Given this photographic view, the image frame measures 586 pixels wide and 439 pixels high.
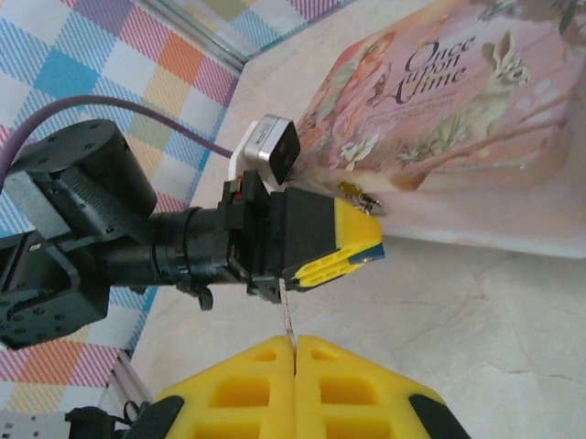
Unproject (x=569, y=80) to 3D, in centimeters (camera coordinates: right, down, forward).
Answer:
(11.7, -5.9, 14.9)

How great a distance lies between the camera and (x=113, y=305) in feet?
2.52

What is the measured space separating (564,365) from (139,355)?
0.69m

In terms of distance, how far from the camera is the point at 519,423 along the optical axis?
22.7 cm

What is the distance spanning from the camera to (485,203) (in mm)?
185

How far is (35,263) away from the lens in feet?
0.80

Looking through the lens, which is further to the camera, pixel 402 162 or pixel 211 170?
pixel 211 170

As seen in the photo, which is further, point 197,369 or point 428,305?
point 197,369

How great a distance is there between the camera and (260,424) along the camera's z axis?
0.190 feet

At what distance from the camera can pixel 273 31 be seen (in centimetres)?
76.7

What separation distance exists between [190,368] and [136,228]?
1.256 ft

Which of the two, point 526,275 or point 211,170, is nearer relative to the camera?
point 526,275

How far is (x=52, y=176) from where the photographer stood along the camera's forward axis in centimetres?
19.6

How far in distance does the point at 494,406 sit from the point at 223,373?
0.24m

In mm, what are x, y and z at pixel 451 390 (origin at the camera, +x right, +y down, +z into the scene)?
(120, 125, 263)

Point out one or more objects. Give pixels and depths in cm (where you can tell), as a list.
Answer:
- pink tin (439, 101): 20.9 cm
- key (287, 315)
- padlock (359, 195): 24.9 cm

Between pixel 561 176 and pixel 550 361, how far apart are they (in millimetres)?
141

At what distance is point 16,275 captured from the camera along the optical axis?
239mm
